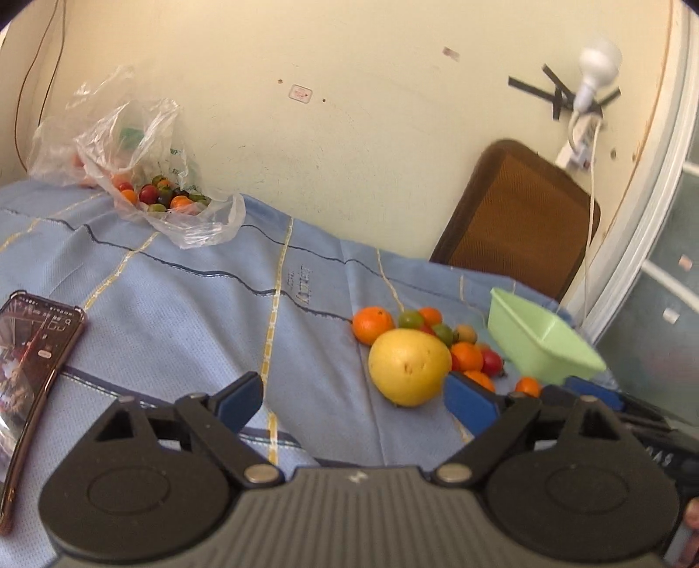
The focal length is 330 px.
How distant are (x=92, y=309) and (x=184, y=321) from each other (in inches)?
3.00

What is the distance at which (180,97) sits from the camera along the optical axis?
392 millimetres

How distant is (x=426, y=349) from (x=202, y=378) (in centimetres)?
15.0

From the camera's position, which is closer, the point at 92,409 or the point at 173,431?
the point at 173,431

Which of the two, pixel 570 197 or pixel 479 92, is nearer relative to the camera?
pixel 479 92

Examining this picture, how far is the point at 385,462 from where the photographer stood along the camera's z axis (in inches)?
7.39

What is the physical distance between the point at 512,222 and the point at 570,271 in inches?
9.33

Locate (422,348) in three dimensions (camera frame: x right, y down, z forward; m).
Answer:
(0.044, 0.033, 0.218)

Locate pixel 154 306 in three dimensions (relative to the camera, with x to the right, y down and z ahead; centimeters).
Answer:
(-15.4, 0.5, 21.3)

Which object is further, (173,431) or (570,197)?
(570,197)

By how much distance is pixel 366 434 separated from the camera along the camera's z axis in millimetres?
202

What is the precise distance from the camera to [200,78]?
1.259 ft

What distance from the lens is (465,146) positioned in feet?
1.641

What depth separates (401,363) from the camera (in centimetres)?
21.5

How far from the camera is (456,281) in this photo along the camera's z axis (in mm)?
557

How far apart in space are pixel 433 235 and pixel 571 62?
500 millimetres

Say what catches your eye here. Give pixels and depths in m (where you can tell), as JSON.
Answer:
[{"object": "clear plastic bag", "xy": [145, 183]}, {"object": "phone", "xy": [30, 372]}, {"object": "big yellow fruit", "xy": [407, 366], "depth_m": 0.214}]

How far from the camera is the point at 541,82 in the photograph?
44.2 centimetres
